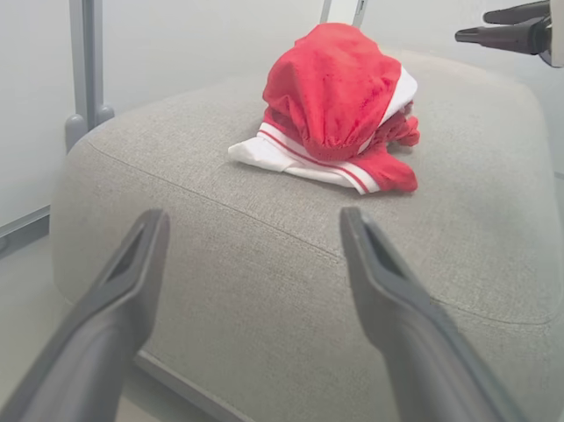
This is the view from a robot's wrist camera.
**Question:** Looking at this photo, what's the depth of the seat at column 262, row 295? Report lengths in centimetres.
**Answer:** That's 37.4cm.

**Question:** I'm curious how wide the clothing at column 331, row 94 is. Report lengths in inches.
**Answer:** Around 6.8in across.

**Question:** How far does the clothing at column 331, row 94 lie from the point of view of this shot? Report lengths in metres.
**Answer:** Depth: 0.403m.

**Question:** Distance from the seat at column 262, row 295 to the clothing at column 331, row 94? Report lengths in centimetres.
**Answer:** Just about 19.3cm.

